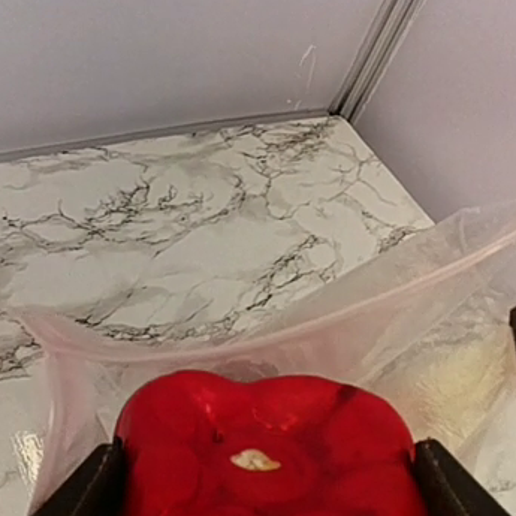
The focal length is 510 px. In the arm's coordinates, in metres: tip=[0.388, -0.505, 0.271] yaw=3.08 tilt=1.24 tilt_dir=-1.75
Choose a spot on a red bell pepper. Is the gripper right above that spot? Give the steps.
Red bell pepper: at (268, 444)
Where the gripper would land: (268, 470)
Error right in the picture: about -0.005 m
Error up in the picture: about 0.001 m
Picture right, in the arm's axes = (cos(yaw), sin(yaw)) = (cos(3.08), sin(3.08)) = (-0.998, 0.062)
Picture up, in the arm's axes = (-sin(yaw), cos(yaw)) = (-0.062, -0.998)
Move = error right * picture right + error up * picture up = -0.005 * (-0.998, 0.062) + 0.001 * (-0.062, -0.998) = (0.005, -0.001) m
Goal = tip + move = (0.388, -0.505) + (0.005, -0.001) = (0.393, -0.506) m
Length of the move = sqrt(0.005^2 + (-0.001)^2) = 0.005 m
Lined up (within 0.02 m)? 0.005 < 0.02, so yes
